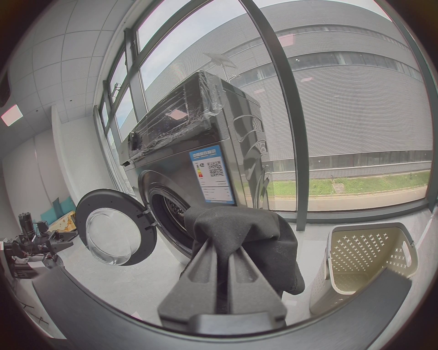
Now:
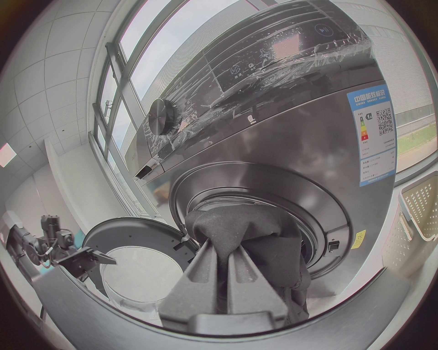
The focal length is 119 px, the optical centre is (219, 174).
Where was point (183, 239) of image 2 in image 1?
[144, 212]
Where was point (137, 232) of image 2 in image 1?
[116, 200]
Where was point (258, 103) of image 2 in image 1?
[159, 151]
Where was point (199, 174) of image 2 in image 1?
[148, 173]
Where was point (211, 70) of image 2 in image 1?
[147, 129]
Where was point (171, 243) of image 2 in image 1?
[135, 212]
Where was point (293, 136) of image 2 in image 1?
[172, 168]
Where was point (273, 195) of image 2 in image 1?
[175, 193]
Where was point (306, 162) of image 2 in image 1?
[179, 181]
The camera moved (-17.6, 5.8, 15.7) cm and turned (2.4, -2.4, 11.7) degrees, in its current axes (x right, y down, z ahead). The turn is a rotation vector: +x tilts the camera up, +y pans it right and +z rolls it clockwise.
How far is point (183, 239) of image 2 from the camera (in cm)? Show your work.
Same point in image 1: (144, 212)
Lens distortion: too large to triangulate
Depth ≈ 34.1 cm
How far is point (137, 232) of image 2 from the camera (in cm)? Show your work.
Same point in image 1: (116, 200)
Lens distortion: too large to triangulate
Depth ≈ 27.8 cm
